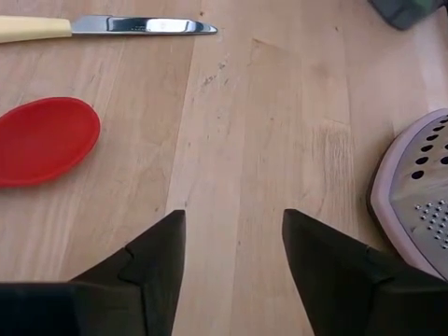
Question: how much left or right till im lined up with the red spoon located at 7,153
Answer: 11.0 cm left.

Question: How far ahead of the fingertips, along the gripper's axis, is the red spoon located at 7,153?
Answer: Approx. 4.7 cm.

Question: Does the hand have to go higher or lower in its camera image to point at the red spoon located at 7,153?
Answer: Up.

